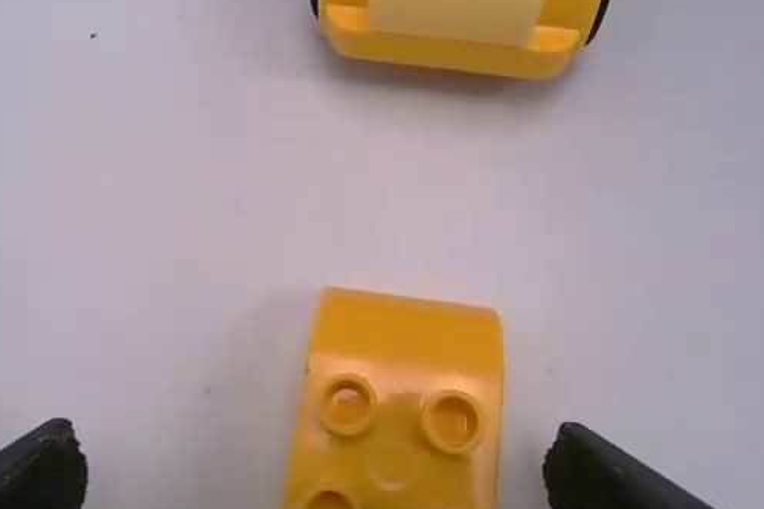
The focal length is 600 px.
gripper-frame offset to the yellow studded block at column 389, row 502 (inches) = 0.5 right / 0.0 down / 0.3 back
